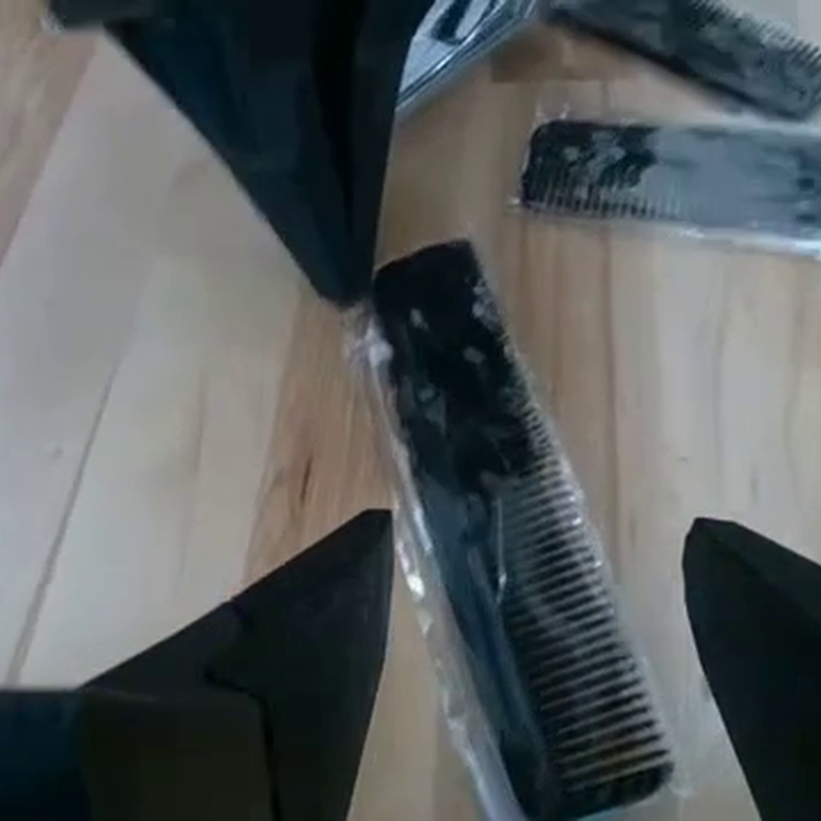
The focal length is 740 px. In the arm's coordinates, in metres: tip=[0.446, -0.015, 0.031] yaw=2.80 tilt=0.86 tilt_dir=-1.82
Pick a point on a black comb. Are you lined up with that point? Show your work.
Black comb: at (571, 714)
Spot straight below the gripper: (544, 606)
Gap right in the picture: about 0.004 m
Gap up in the picture: about -0.019 m
Picture right, in the arm's axes = (cos(yaw), sin(yaw)) = (cos(2.80), sin(2.80)) = (-0.942, 0.335)
Picture up, in the arm's axes = (-sin(yaw), cos(yaw)) = (-0.335, -0.942)
Move = gap right * picture right + gap up * picture up = 0.004 * (-0.942, 0.335) + (-0.019) * (-0.335, -0.942) = (0.003, 0.019) m
New position = tip + move = (0.446, -0.015) + (0.003, 0.019) = (0.449, 0.004) m
Length of the move = sqrt(0.003^2 + 0.019^2) = 0.019 m
Lined up (within 0.02 m)? 0.019 < 0.02, so yes
